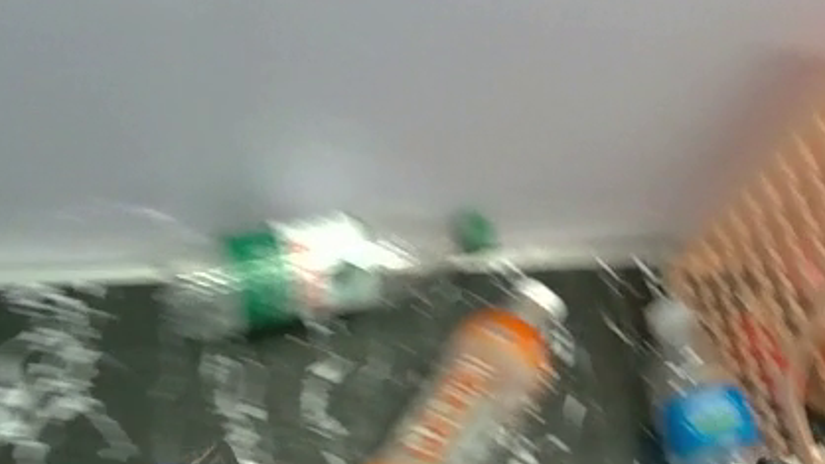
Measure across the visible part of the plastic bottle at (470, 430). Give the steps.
Actual span ≈ 6.1 cm
Endpoints: (418, 399), (500, 449)
Apparent span = sqrt((500 - 418)^2 + (449 - 399)^2) = 96 px
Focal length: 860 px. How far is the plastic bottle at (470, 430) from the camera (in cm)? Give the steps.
Distance from the camera = focal length * actual span / apparent span = 860 * 6.1 / 96 = 54.6 cm
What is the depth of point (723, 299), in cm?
66.2
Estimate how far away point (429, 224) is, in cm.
63.7
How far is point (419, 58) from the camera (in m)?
0.495
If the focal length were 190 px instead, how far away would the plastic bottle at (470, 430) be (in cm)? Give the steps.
Distance from the camera = focal length * actual span / apparent span = 190 * 6.1 / 96 = 12.1 cm
